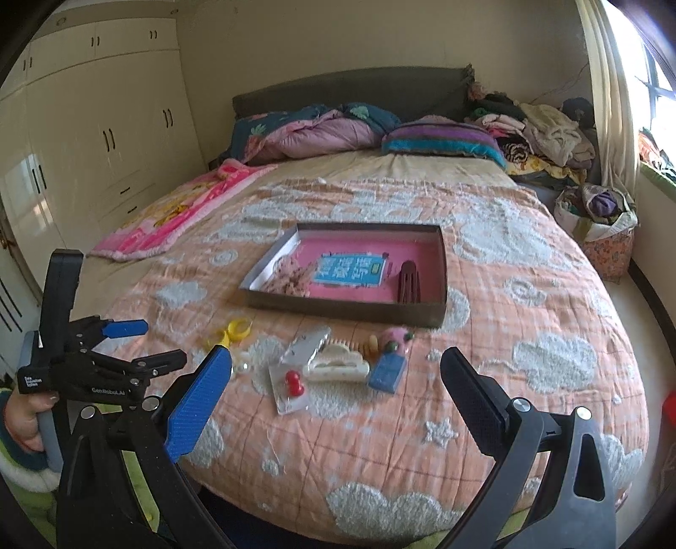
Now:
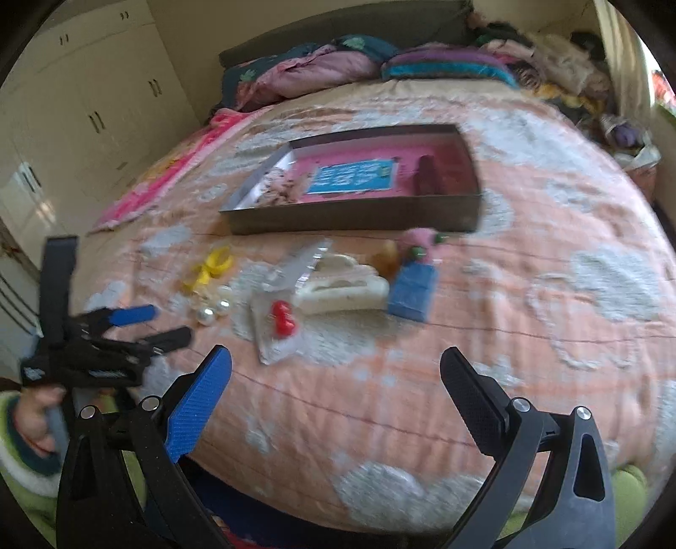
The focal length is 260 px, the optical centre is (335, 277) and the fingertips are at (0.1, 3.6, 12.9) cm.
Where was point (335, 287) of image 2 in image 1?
[334, 366]
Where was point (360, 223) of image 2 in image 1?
[353, 316]
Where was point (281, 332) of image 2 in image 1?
[293, 392]
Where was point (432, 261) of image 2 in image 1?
[403, 352]
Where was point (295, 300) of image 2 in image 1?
[304, 371]
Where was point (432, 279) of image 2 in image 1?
[402, 365]
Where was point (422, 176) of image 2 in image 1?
[404, 278]
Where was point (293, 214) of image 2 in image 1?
[301, 303]
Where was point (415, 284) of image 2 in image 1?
[389, 368]
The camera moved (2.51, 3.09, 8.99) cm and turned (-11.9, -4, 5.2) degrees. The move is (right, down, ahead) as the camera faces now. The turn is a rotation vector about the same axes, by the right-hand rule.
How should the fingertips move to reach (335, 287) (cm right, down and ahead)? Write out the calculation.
In image 1: (334, 366)
Lens distortion: small
Without the rotation = (334, 366) rotated by (11.9, 4, -5.2) degrees = (357, 308)
Disparity in x = 357 - 335 = 22 px
Pixels from centre = 357 - 335 = 22 px
Depth = (focal length * move right - pixels from centre * move ahead) / disparity = (260 * 2.51 - 22 * 8.99) / 22 = (652.6 - 197.78) / 22 = 454.82 / 22 = 20.7 cm
Right of the camera = (x - centre x) * depth / focal length = (335 - 335) * 20.7 / 260 = 0.0 cm
Down from the camera = (y - centre y) * depth / focal length = (287 - 277) * 20.7 / 260 = 0.8 cm
Offset = (right, down, depth) - fingertips = (0.0, 0.8, 20.7) - (0.1, 3.6, 12.9) = (-0.1, -2.8, 7.8) cm
Between the fingers? no
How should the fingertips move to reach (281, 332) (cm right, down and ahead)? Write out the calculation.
In image 1: (293, 392)
Lens distortion: small
Without the rotation = (293, 392) rotated by (11.9, 4, -5.2) degrees = (321, 334)
Disparity in x = 321 - 281 = 40 px
Pixels from centre = 321 - 335 = -14 px
Depth = (focal length * move right - pixels from centre * move ahead) / disparity = (260 * 2.51 - (-14) * 8.99) / 40 = (652.6 - (-125.86)) / 40 = 778.46 / 40 = 19.5 cm
Right of the camera ≈ -4.2 cm
Down from the camera ≈ 4.2 cm
Offset = (right, down, depth) - fingertips = (-4.2, 4.2, 19.5) - (0.1, 3.6, 12.9) = (-4.3, 0.6, 6.6) cm
Between the fingers? no
